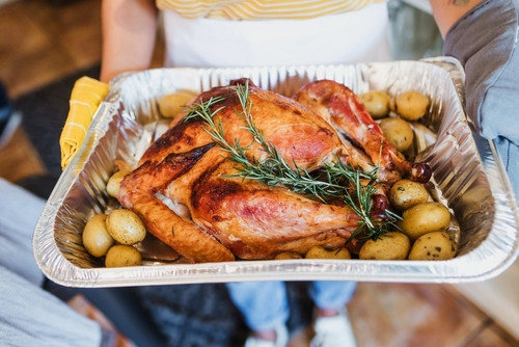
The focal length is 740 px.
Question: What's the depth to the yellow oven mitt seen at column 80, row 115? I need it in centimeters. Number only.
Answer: 88.3

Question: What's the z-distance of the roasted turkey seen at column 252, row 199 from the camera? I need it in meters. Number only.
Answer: 0.778

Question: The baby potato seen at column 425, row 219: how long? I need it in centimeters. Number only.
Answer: 5.5

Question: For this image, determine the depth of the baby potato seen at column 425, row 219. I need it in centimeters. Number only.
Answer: 78.2

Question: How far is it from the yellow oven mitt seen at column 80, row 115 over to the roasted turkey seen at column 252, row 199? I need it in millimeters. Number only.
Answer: 251

